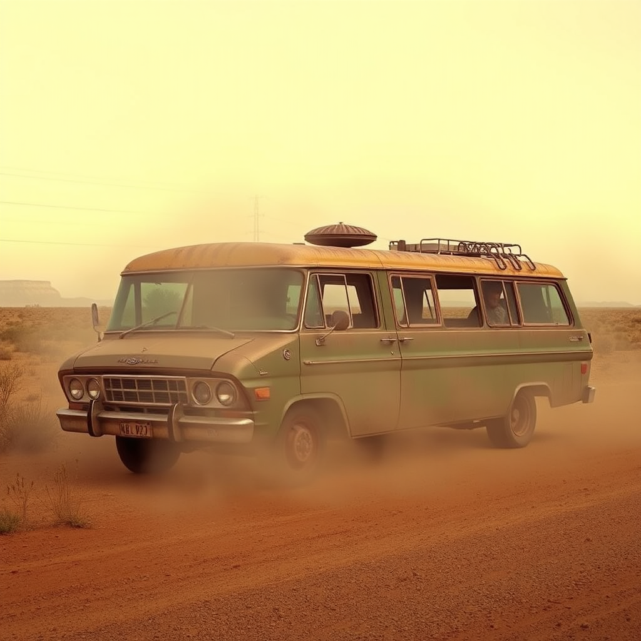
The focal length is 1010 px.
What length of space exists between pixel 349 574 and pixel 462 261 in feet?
22.0

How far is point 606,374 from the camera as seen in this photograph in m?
29.4

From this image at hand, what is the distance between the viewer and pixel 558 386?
14.0 m

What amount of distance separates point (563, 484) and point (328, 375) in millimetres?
2641

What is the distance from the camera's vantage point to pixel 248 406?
366 inches

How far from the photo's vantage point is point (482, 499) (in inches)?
374

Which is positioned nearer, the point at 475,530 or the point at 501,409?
the point at 475,530

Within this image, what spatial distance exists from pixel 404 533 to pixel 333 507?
1.23m

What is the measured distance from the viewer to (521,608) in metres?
5.98

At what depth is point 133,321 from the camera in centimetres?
1088

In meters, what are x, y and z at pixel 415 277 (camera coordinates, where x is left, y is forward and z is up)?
(-1.11, 11.83, 0.50)

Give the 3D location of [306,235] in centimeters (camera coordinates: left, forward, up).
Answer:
(17, 1205, 101)

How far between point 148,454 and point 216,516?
8.45 ft

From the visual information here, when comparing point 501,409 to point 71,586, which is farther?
point 501,409

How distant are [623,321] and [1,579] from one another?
2880 inches

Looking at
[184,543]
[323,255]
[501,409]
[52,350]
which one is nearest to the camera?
[184,543]

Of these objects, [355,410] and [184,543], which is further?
[355,410]

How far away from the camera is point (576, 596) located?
6.23m

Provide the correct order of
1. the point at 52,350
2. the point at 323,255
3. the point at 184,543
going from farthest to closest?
the point at 52,350 > the point at 323,255 > the point at 184,543

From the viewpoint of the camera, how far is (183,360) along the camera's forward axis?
947cm

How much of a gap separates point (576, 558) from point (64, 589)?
3513 millimetres

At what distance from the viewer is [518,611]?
5922 millimetres

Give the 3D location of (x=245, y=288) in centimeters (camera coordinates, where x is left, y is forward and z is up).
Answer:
(76, 1022, 33)
